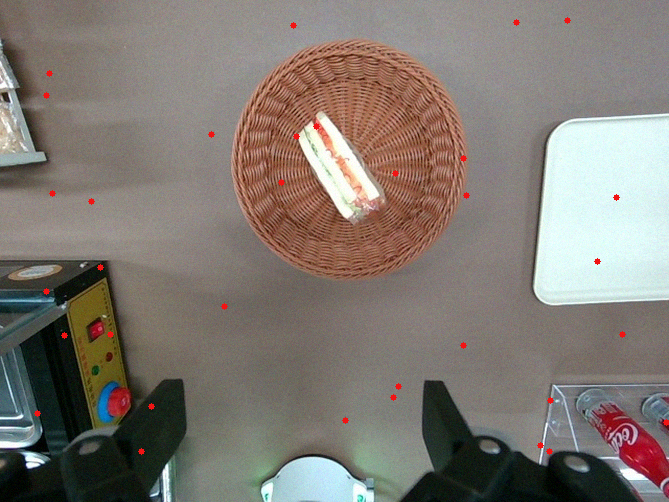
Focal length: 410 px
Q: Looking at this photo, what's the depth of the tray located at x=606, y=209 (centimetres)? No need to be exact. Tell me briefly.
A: Somewhere near 57 centimetres.
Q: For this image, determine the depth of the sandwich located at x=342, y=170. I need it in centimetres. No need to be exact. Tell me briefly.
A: About 46 centimetres.
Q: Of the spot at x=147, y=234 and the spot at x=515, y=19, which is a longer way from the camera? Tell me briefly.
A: The spot at x=147, y=234 is further away.
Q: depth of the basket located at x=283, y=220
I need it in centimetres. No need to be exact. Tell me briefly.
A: Somewhere near 56 centimetres.
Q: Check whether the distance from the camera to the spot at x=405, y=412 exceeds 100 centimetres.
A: no
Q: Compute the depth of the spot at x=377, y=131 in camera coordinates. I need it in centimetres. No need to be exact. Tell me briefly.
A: 53 centimetres.
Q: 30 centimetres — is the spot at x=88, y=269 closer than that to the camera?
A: no
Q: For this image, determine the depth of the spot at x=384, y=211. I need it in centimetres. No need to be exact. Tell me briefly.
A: Around 57 centimetres.
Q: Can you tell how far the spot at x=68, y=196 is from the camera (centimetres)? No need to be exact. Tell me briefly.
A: It's about 58 centimetres away.
